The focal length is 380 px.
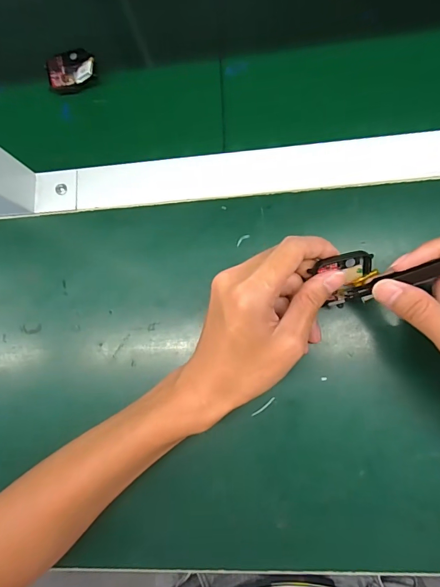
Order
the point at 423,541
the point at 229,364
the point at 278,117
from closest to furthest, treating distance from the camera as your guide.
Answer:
the point at 229,364
the point at 423,541
the point at 278,117

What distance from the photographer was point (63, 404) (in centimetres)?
32.2

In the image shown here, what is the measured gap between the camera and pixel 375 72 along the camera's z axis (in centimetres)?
57.0

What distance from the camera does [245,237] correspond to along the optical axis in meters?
0.321

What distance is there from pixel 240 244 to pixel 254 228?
1.8 centimetres

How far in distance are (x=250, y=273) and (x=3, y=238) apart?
0.806 feet

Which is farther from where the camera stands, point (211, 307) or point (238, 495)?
point (238, 495)

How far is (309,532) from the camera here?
28.9 cm

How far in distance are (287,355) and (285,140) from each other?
540 mm

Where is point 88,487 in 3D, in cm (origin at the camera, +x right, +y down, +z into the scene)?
(-9.0, 13.3, 25.9)

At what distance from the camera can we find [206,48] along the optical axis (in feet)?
3.711

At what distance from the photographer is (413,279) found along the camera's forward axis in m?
0.246

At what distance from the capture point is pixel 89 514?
0.893 feet

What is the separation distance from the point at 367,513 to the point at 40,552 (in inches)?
9.29

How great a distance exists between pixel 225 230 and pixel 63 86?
208 millimetres

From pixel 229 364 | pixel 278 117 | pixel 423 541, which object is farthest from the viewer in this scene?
pixel 278 117

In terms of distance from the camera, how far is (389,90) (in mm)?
568

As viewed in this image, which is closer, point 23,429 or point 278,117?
point 23,429

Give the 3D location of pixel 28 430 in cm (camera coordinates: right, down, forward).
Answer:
(-16.4, 11.7, 32.3)

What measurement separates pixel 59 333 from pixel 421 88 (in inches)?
22.84

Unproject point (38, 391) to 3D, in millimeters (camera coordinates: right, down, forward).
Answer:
(-157, 85, 327)

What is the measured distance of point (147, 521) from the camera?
0.972 ft
